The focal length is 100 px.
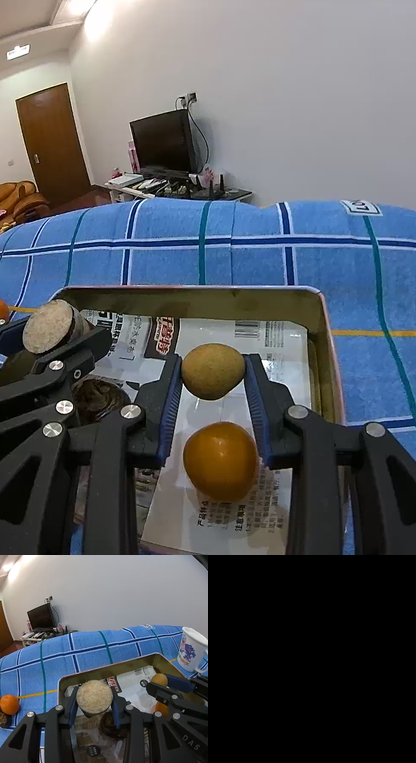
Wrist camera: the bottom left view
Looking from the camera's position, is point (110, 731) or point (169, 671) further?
point (169, 671)

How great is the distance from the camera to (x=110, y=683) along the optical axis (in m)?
0.18

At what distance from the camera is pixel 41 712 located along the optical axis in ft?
0.43

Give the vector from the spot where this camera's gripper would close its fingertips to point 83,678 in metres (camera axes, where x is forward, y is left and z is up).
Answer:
(0.035, 0.021, 0.010)

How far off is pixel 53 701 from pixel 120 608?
1167 mm

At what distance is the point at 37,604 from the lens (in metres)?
1.39

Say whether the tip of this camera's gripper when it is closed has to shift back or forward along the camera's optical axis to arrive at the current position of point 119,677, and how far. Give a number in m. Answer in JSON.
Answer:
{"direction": "forward", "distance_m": 0.059}

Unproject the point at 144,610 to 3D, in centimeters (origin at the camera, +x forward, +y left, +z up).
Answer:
(95.7, -46.7, 55.9)

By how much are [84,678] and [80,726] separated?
0.271ft

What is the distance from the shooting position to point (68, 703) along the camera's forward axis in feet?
0.26

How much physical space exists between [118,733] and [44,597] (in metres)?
2.00

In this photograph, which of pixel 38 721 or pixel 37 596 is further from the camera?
pixel 37 596

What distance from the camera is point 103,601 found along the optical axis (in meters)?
1.07

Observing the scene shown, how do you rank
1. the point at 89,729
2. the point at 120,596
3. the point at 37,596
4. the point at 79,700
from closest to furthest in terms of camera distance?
the point at 79,700
the point at 89,729
the point at 120,596
the point at 37,596

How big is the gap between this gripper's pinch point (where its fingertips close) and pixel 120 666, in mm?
69

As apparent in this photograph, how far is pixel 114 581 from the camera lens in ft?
2.84

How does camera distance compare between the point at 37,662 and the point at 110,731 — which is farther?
the point at 37,662

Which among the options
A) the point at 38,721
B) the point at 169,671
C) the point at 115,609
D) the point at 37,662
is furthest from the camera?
the point at 115,609

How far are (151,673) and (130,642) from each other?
0.298 feet

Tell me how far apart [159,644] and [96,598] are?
3.684 feet

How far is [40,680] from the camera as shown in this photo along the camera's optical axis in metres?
0.18

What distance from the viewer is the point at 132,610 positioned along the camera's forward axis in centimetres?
101.4

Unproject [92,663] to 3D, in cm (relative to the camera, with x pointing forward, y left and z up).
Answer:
(21.4, 2.5, -0.9)

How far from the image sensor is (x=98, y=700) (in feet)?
0.28

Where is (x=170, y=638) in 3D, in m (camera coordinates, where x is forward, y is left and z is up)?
(0.264, -0.223, 0.072)

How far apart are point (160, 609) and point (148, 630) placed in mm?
930

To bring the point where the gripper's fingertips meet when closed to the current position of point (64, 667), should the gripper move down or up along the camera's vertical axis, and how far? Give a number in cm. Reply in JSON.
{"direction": "up", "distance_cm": 2.4}
